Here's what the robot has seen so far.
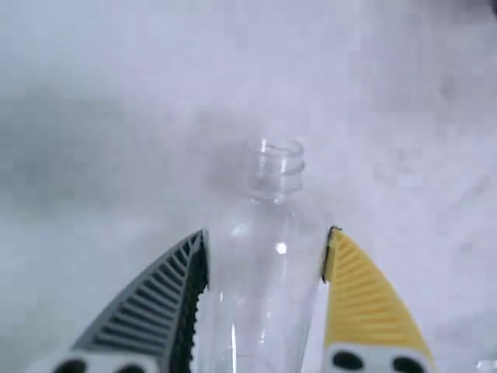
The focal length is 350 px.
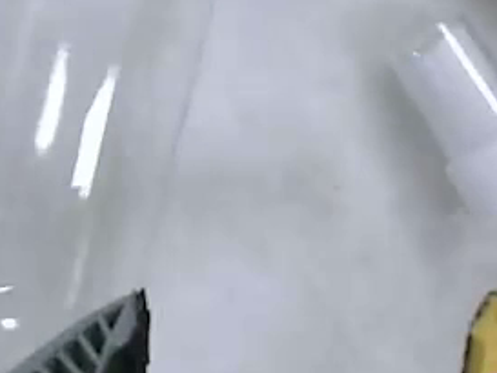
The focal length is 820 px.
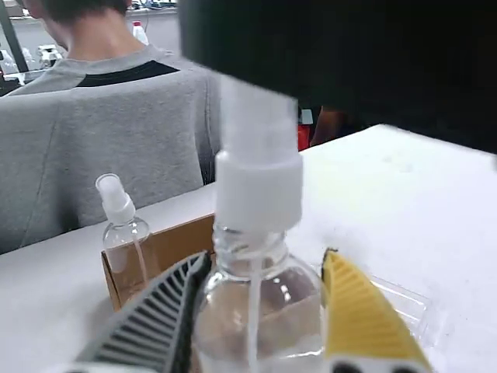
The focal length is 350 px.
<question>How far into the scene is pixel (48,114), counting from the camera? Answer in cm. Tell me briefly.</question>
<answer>The camera is 43.7cm from pixel (48,114).</answer>
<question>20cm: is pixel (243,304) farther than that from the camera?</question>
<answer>No.</answer>
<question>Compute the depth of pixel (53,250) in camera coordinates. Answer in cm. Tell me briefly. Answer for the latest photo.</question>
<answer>Roughly 48.2cm from the viewpoint.</answer>
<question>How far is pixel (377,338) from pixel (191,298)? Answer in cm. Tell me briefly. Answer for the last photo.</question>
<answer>Close to 5.0cm.</answer>
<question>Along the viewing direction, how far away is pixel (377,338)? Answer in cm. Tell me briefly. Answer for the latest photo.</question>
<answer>Close to 8.1cm.</answer>
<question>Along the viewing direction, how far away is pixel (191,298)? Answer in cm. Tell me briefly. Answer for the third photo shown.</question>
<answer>I'd estimate 10.0cm.</answer>
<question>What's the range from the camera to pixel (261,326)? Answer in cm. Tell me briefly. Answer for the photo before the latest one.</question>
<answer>18.2cm or so.</answer>
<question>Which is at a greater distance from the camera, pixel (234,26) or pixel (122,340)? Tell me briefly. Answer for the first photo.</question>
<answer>Pixel (234,26) is further.</answer>
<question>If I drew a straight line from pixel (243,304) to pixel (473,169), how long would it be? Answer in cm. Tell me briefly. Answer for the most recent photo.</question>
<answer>It comes to 58.7cm.</answer>
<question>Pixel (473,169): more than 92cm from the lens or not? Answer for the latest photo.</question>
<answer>No.</answer>
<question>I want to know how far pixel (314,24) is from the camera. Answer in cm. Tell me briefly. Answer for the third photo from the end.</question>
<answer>That's 11.2cm.</answer>
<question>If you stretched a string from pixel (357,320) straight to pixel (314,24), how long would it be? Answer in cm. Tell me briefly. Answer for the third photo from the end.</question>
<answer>~8.9cm</answer>
